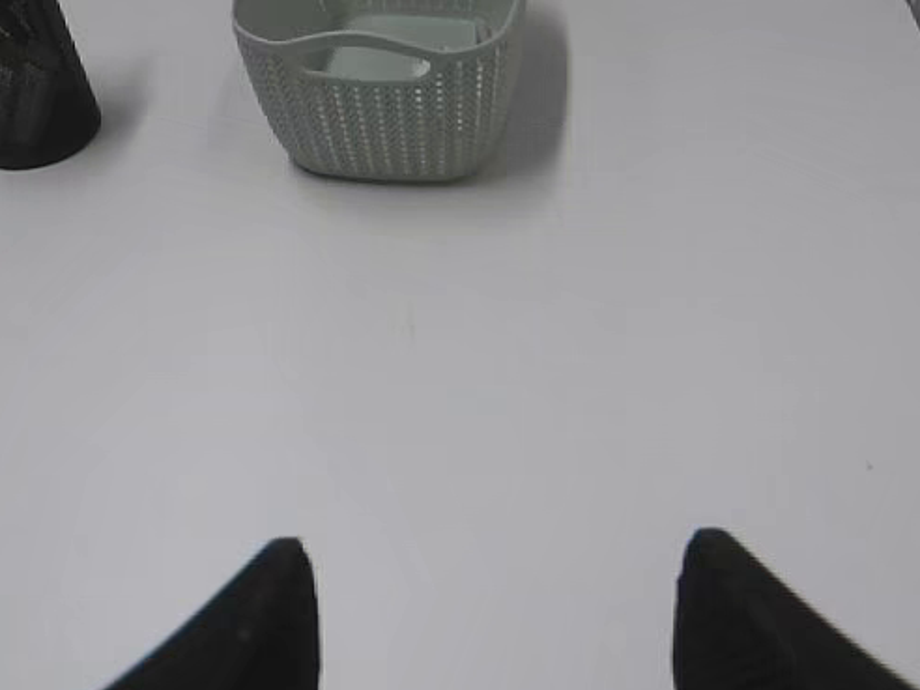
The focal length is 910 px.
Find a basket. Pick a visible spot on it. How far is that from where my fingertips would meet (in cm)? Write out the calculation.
Where the fingertips would meet: at (502, 606), depth: about 12.1 cm
Basket: at (376, 88), depth: about 46.0 cm
Ahead = object depth - fingertip depth = 46.0 - 12.1 = 33.9 cm
Right of the fingertips: about -6.6 cm
Down from the fingertips: about -18.8 cm
Straight-line distance = sqrt(ahead^2 + right^2 + down^2) = sqrt(33.9^2 + (-6.6)^2 + (-18.8)^2) = 39.3 cm
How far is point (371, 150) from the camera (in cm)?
49.3
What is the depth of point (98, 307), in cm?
45.6
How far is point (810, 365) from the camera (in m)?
0.44
